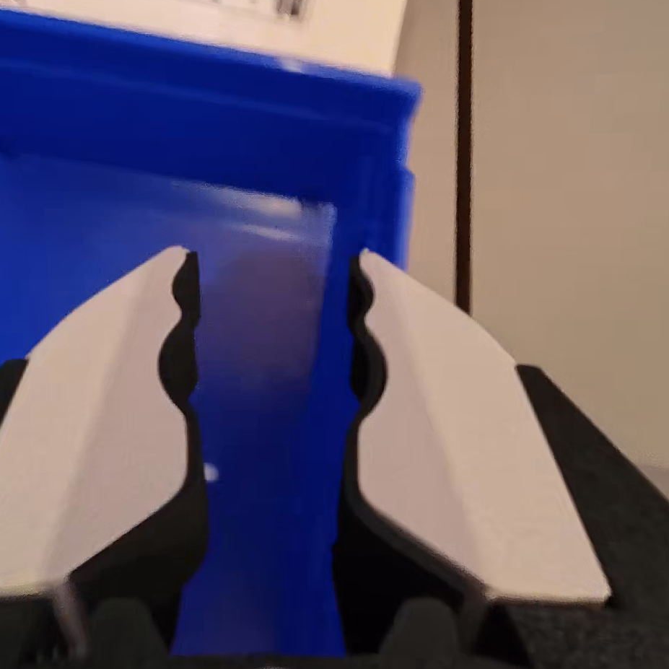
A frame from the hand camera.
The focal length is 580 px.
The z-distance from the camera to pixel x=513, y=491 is 8 cm.
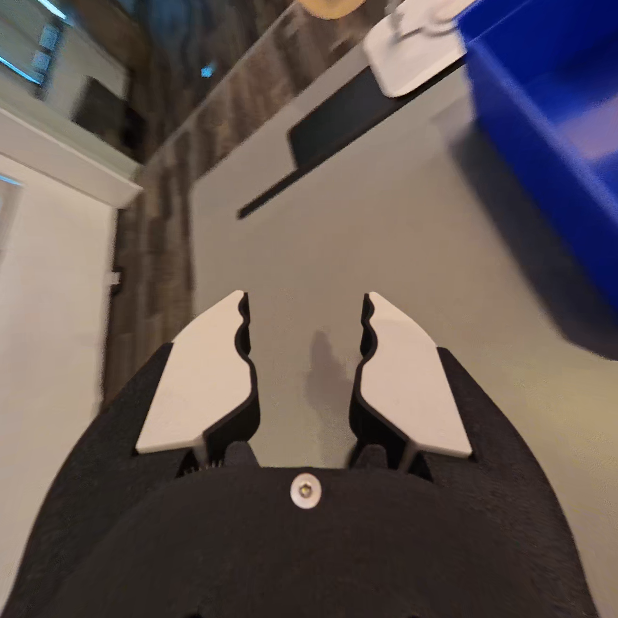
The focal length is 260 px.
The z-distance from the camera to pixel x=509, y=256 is 25 cm.
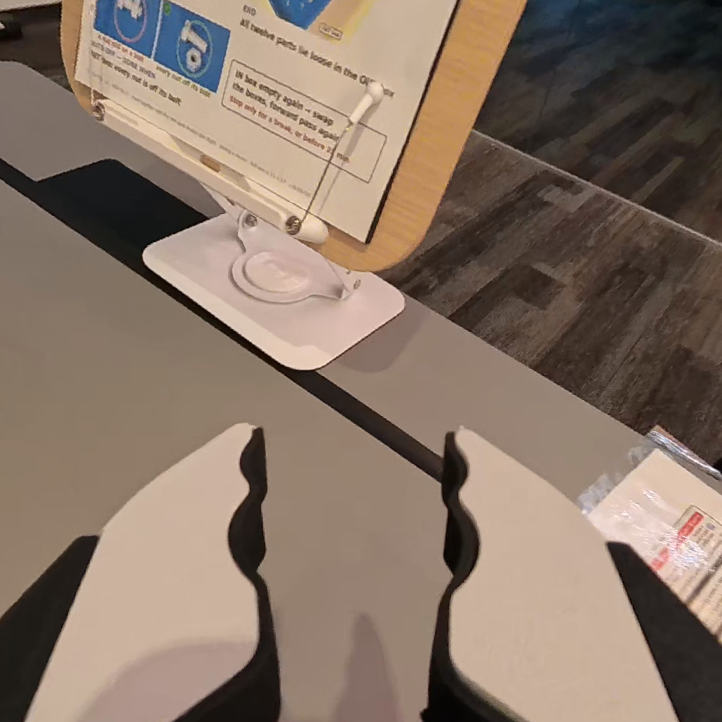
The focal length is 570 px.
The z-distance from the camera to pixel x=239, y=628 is 7 cm.
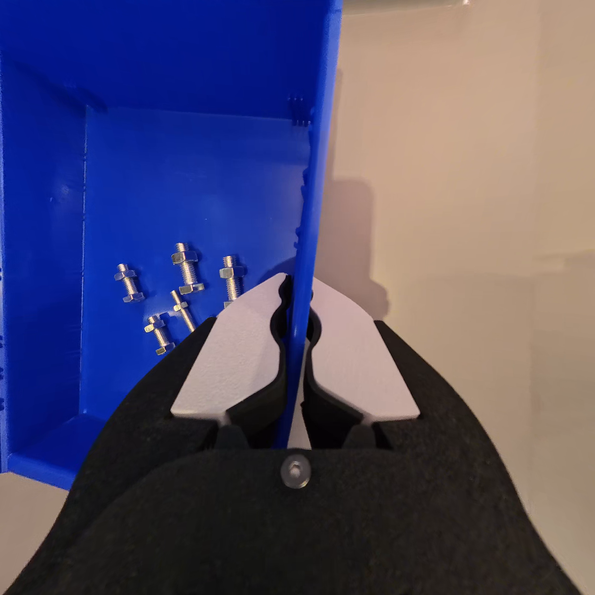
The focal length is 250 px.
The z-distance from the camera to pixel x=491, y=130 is 16 cm.
